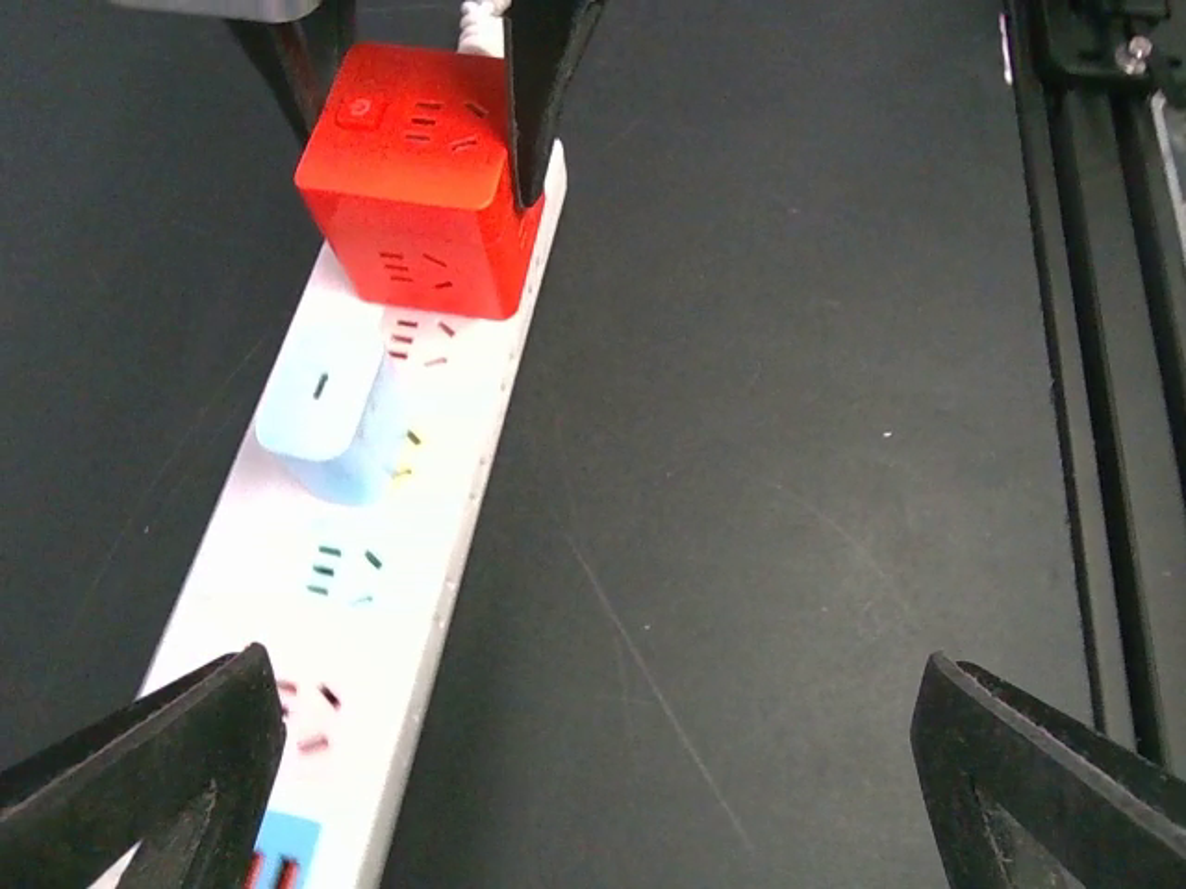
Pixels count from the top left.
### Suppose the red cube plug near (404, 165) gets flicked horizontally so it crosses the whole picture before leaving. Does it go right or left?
Right

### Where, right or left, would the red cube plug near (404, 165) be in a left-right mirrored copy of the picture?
Right

